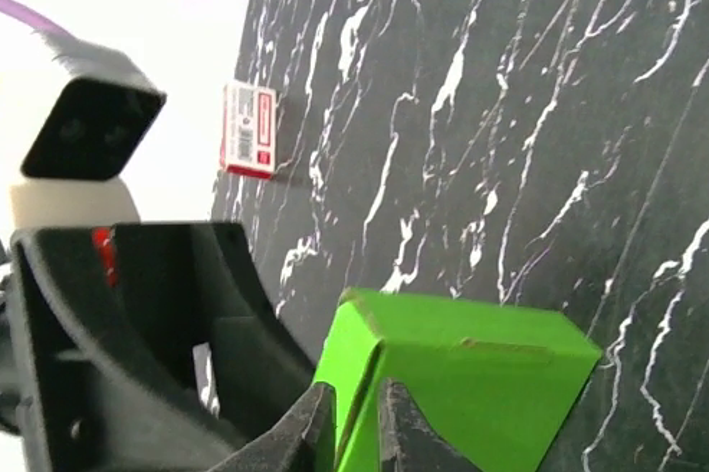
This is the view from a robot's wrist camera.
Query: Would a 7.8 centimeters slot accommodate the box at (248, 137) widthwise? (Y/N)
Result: Y.
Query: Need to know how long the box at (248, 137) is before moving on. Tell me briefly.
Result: Along its longest axis, the box at (248, 137) measures 7.2 centimeters.
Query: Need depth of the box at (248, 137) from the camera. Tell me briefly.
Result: The z-distance from the camera to the box at (248, 137) is 46.5 centimeters.
